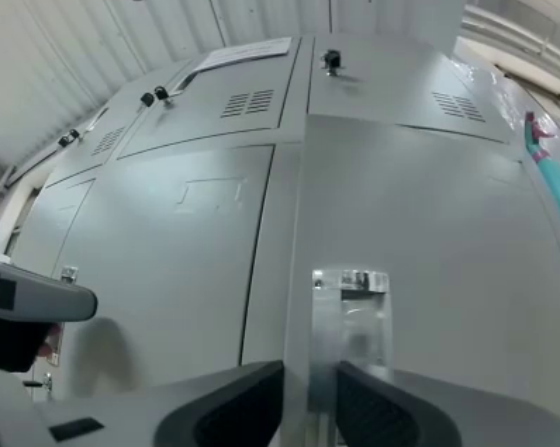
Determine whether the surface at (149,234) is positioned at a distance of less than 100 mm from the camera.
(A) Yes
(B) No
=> B
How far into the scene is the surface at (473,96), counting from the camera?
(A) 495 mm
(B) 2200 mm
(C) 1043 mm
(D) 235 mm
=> D
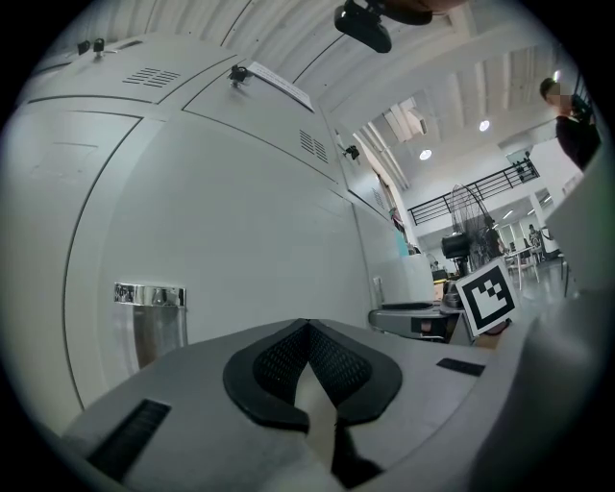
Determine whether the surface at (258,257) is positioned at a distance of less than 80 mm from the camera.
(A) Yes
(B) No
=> B
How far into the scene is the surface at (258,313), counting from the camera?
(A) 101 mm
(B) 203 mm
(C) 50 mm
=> A
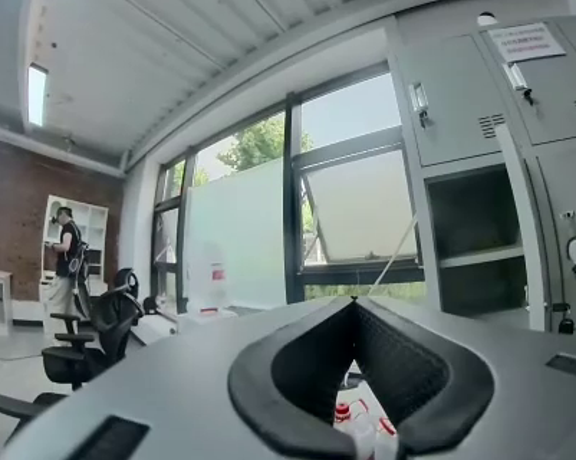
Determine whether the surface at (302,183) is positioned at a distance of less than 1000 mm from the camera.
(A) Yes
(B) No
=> B
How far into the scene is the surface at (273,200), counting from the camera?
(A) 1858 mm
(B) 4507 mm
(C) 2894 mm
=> A
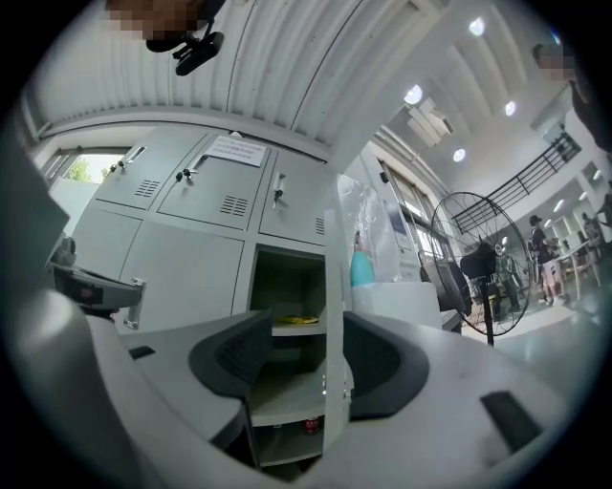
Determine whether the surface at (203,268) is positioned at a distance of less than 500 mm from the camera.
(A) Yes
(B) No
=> A
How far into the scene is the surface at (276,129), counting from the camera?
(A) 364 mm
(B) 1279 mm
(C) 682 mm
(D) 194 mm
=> B
